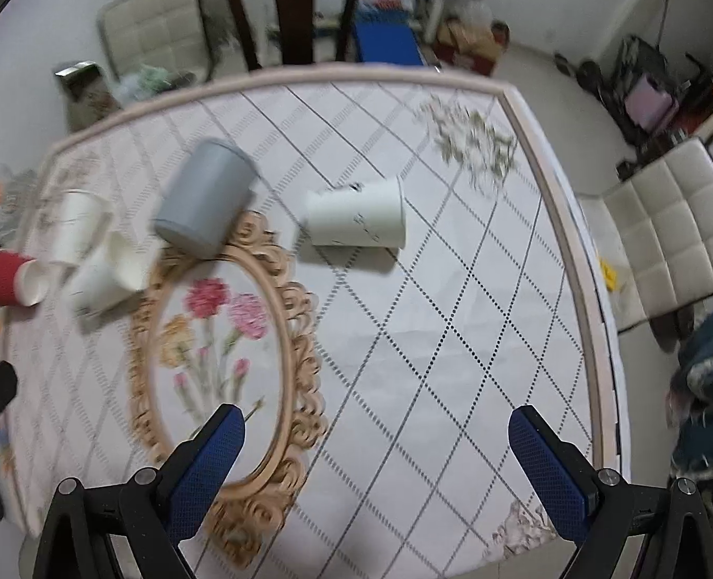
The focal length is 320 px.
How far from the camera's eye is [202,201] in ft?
0.87

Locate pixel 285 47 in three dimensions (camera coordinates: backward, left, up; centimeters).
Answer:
(-81.4, 24.2, 79.6)

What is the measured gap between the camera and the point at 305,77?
1.371 ft

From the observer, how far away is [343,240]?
0.30 m

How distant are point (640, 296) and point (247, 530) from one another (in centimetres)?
103.9

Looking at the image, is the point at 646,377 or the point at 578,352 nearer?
the point at 578,352

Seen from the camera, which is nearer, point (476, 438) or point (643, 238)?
point (476, 438)

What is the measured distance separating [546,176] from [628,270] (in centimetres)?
59.8

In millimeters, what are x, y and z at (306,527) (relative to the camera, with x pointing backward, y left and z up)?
(-239, 51, -220)

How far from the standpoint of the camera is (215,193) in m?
0.27

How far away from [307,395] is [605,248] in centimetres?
88.1

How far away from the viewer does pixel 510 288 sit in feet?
1.07

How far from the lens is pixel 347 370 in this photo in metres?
0.29

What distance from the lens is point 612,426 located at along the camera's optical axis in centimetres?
27.7

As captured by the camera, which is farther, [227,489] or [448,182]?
[448,182]

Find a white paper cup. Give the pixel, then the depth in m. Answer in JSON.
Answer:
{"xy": [357, 217], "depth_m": 0.277}

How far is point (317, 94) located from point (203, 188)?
0.818 ft

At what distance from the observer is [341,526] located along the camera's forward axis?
241 mm
